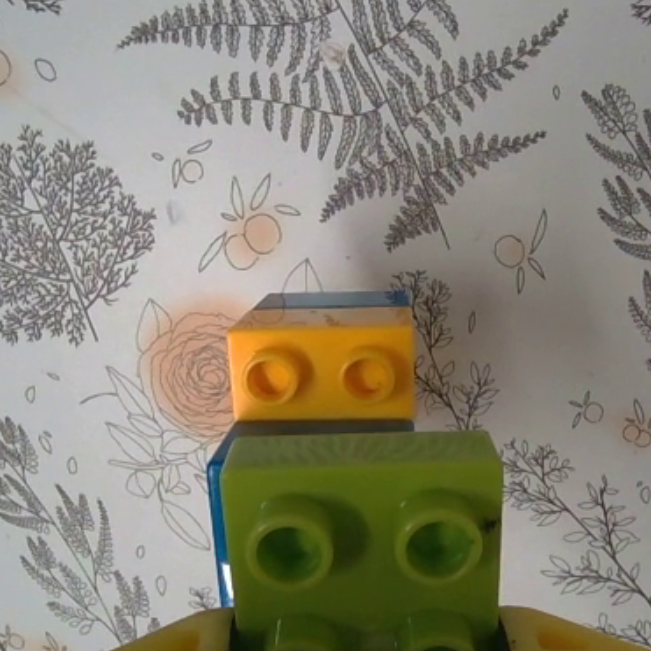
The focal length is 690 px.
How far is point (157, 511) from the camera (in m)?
0.213
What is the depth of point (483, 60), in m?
0.171
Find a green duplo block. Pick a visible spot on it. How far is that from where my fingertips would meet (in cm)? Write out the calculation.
Where the fingertips would meet: pixel (368, 642), depth ~ 9.3 cm
Green duplo block: pixel (364, 536), depth ~ 8.1 cm
Ahead = object depth - fingertip depth = 8.1 - 9.3 = -1.2 cm
Right of the fingertips ~ -0.1 cm
Down from the fingertips ~ -1.7 cm
Total distance = sqrt(ahead**2 + right**2 + down**2) = sqrt((-1.2)**2 + (-0.1)**2 + (-1.7)**2) = 2.1 cm
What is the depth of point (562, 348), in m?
0.190
